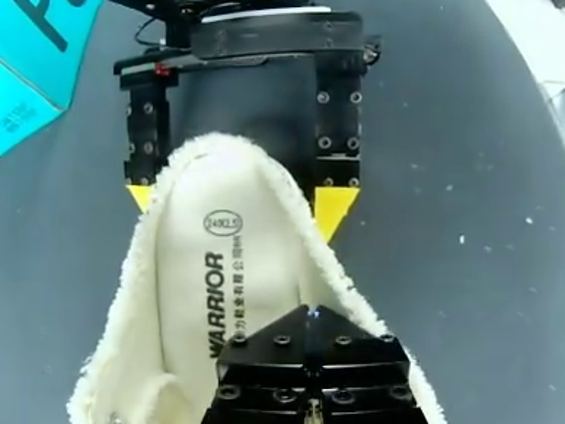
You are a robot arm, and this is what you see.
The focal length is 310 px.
Looking through the camera, the insole at 219,295 is about fourteen centimetres away.
The point at 423,118 appears at a camera distance of seventeen centimetres.
The range from the camera to the point at 475,228 is fifteen centimetres.
Seen from the camera, the point at 188,230 lies at a depth of fourteen centimetres.
The camera sees the point at 273,290 at a depth of fourteen centimetres.
The point at 558,311 sits thirteen centimetres from the camera.
